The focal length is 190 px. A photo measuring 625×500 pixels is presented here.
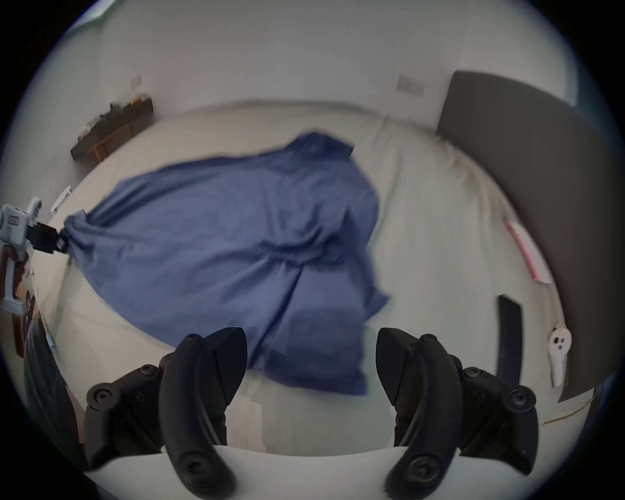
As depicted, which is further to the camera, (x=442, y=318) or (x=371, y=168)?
(x=371, y=168)

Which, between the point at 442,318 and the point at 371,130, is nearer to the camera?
the point at 442,318

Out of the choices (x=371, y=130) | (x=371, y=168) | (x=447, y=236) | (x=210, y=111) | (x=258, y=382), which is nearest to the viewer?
(x=258, y=382)

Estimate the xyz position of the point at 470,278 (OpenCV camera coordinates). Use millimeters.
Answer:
(228, 40, 201)

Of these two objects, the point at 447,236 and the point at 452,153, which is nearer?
the point at 447,236

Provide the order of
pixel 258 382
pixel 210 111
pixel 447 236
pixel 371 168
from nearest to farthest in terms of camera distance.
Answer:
pixel 258 382, pixel 447 236, pixel 371 168, pixel 210 111

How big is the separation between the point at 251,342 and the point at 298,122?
2.107 ft

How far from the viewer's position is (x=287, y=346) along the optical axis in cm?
14.5

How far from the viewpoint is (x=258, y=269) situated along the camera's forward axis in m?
0.184

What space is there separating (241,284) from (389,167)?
374mm

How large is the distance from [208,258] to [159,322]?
0.112 m

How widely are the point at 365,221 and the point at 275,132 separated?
16.14 inches

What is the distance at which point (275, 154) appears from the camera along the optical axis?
337 millimetres

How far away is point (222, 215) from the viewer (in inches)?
9.39

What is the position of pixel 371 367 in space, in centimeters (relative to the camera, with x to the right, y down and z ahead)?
(5.4, 10.6, 14.0)

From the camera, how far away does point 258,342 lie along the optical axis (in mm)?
143

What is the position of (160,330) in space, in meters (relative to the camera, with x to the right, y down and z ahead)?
(-0.185, 0.098, 0.161)

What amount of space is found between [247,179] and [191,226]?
0.129m

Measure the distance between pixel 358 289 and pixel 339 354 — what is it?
6.9cm

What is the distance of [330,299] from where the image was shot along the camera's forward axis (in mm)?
175

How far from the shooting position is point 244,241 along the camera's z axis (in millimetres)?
209

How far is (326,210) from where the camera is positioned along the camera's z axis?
247 mm

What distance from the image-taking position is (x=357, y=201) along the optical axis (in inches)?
10.38
